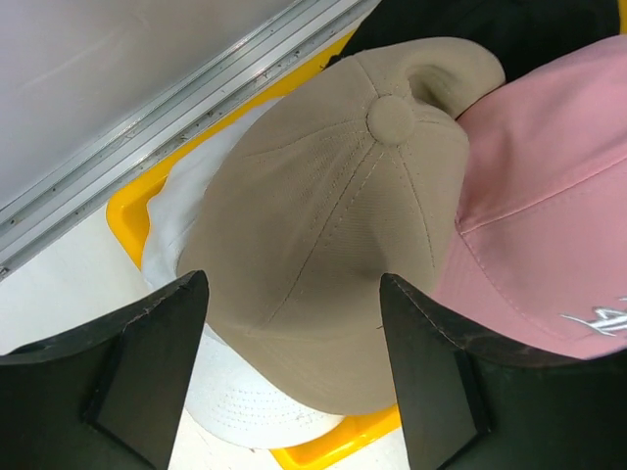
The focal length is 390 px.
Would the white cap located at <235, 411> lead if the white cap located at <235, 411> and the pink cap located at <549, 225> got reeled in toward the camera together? No
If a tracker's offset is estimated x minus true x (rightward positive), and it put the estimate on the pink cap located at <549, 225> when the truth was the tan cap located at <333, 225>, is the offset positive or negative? Positive
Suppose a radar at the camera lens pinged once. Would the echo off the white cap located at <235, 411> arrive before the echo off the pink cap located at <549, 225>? No
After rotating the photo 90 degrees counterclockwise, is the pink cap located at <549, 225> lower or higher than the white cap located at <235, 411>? Higher
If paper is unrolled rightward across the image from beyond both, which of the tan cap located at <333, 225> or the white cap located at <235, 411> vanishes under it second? The tan cap
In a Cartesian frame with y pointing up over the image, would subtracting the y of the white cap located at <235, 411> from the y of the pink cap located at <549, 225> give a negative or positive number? Positive
